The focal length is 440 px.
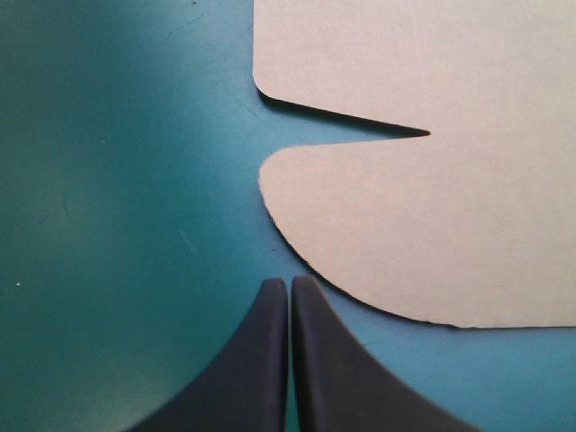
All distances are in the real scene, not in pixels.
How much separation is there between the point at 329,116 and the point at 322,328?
7.28 inches

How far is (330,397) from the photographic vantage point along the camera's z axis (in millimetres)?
66

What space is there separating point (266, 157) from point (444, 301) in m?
0.119

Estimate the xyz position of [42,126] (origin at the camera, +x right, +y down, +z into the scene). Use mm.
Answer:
(-147, -41, 274)

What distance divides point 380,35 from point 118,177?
7.01 inches

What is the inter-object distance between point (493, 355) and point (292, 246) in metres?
0.106

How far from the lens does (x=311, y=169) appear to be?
0.811 ft

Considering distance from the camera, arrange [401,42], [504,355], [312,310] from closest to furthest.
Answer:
[312,310] → [504,355] → [401,42]

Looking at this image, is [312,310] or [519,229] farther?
[519,229]

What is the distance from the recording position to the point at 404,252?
0.742ft

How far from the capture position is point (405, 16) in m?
0.277

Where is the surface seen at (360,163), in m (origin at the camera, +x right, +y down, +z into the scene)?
(0.042, -0.017, 0.246)

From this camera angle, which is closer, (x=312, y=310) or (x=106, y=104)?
(x=312, y=310)

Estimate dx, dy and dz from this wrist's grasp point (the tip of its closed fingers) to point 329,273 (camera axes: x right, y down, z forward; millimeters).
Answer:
(22, 9, 106)

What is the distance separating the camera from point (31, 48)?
297 mm

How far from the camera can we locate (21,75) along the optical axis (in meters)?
0.290

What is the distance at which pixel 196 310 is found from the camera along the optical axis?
22.6 cm

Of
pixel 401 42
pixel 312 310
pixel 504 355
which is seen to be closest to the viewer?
pixel 312 310

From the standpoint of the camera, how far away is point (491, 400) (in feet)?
0.654

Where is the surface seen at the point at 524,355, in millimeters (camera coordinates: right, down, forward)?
(109, 74, 204)

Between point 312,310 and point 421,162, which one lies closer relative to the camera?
point 312,310

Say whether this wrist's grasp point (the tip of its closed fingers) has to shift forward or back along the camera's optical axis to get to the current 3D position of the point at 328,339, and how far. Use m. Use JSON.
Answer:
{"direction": "back", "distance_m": 0.035}

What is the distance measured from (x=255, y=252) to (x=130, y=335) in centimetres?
7.5

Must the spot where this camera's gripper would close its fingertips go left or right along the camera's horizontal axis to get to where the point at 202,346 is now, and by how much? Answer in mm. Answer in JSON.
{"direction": "left", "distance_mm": 42}

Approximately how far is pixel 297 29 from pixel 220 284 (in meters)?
0.165

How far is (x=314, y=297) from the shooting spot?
103mm

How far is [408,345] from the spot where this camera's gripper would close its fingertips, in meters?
0.114
